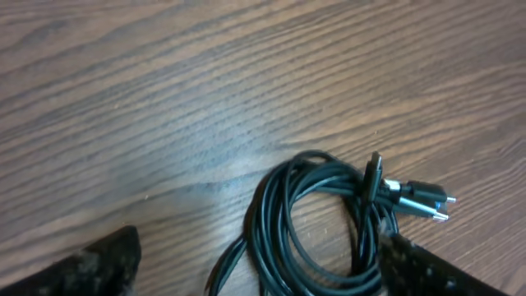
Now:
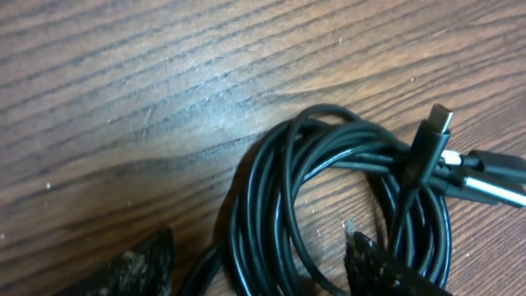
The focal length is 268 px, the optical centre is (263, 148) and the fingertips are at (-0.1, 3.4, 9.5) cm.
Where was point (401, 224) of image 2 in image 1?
[363, 230]
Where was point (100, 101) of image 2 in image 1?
[176, 148]
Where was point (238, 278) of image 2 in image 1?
[258, 258]
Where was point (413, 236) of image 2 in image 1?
[373, 238]
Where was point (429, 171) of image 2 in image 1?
[374, 193]
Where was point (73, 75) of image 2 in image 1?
[163, 133]
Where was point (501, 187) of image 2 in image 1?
[421, 204]
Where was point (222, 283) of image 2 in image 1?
[245, 263]
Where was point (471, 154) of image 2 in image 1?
[408, 183]
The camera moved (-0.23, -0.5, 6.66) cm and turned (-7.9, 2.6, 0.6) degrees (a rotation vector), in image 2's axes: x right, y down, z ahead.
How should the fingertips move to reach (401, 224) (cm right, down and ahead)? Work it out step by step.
In image 1: (363, 230)
Lens distortion: small
Without the rotation = (363, 230) rotated by (7.9, -2.6, -0.6) degrees = (347, 189)
Shift in x = 347 - 401 = -54 px
Pixels from centre = 347 - 263 = 84 px
Depth = (focal length · move right - pixels from centre · move ahead) / shift = (268 · (-0.23) - 84 · 6.66) / (-54) = (-61.64 - 559.44) / (-54) = -621.08 / (-54) = 11.5 cm
Right of the camera = (x - centre x) · depth / focal length = (401 - 263) · 11.5 / 268 = 5.9 cm
Down from the camera = (y - centre y) · depth / focal length = (224 - 148) · 11.5 / 268 = 3.3 cm
Offset = (right, down, depth) - fingertips = (5.9, 3.3, 11.5) - (-0.1, 3.4, 9.5) = (6.0, -0.1, 2.0) cm
Between the fingers? no
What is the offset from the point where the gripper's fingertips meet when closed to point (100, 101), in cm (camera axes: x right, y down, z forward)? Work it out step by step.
In image 1: (176, 148)
Lens distortion: small
Without the rotation = (176, 148) rotated by (7.9, -2.6, -0.6) degrees = (161, 112)
Shift in x = 161 - 100 = 61 px
Pixels from centre = 161 - 263 = -102 px
Depth = (focal length · move right - pixels from centre · move ahead) / shift = (268 · (-0.23) - (-102) · 6.66) / 61 = (-61.64 - (-679.32)) / 61 = 617.68 / 61 = 10.1 cm
Right of the camera = (x - centre x) · depth / focal length = (100 - 263) · 10.1 / 268 = -6.1 cm
Down from the camera = (y - centre y) · depth / focal length = (101 - 148) · 10.1 / 268 = -1.8 cm
Offset = (right, down, depth) - fingertips = (-6.1, -1.8, 10.1) - (-0.1, 3.4, 9.5) = (-6.0, -5.2, 0.6) cm
Between the fingers? no
